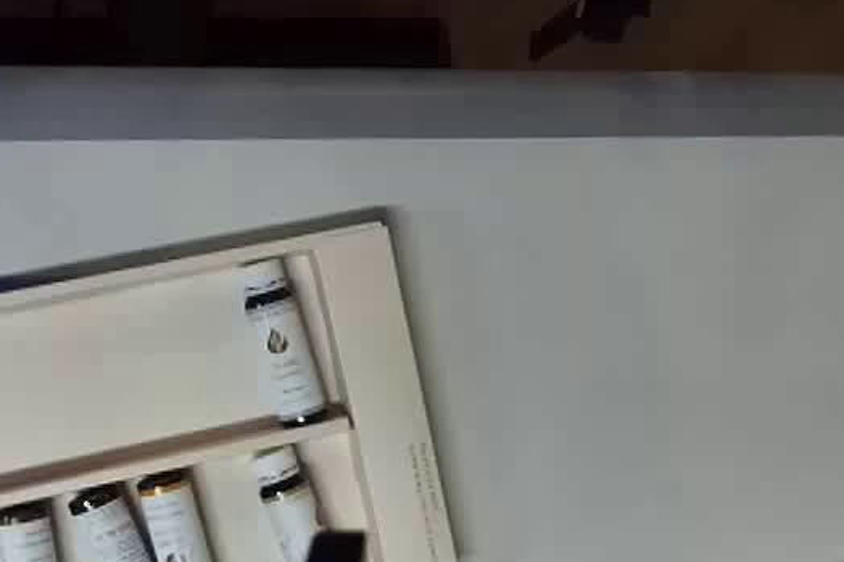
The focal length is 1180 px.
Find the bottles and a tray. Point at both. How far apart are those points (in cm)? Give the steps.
Bottles: at (284, 356), depth ≈ 55.4 cm
Tray: at (397, 413), depth ≈ 56.9 cm
Difference across the image ≈ 5.8 cm
Depth difference = 56.9 - 55.4 = 1.5 cm
Distance = sqrt(difference across the image^2 + depth difference^2) = sqrt(5.8^2 + 1.5^2) = 6.0 cm
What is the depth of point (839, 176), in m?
0.634
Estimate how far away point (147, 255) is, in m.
0.556
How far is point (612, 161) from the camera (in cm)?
60.3
